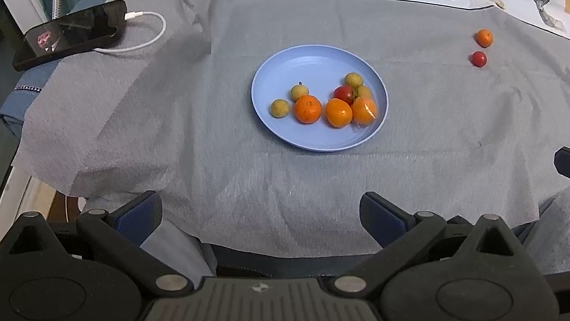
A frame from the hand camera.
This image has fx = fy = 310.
### Which of the red tomato @ x=345, y=91 or the phone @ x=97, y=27 sits with a smaller gap to the image's lower border?
the red tomato

### Compared with the red tomato @ x=345, y=91, does the phone have more room between it and the photo's bottom edge?
yes

### If only the left half of the picture were blacked out, would the phone be mostly blacked out too?
yes

### If the photo were rotated 180 degrees, would the phone be to the right or left of the red tomato @ x=345, y=91?
right

### Which direction, right or left, would a camera pan that heads away from the grey cloth @ x=467, y=141?
left

